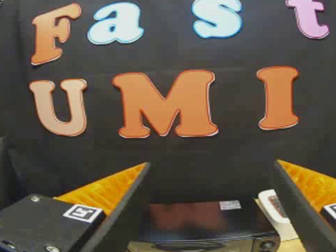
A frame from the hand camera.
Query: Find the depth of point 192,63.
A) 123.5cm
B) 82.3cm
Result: B) 82.3cm
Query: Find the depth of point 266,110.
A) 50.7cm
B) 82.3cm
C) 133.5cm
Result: B) 82.3cm
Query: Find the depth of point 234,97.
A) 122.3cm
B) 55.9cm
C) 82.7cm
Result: C) 82.7cm
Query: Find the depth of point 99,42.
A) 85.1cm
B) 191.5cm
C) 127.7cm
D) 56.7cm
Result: A) 85.1cm
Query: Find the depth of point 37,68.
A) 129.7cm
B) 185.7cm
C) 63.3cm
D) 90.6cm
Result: D) 90.6cm
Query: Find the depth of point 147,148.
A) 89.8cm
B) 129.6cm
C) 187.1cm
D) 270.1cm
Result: A) 89.8cm
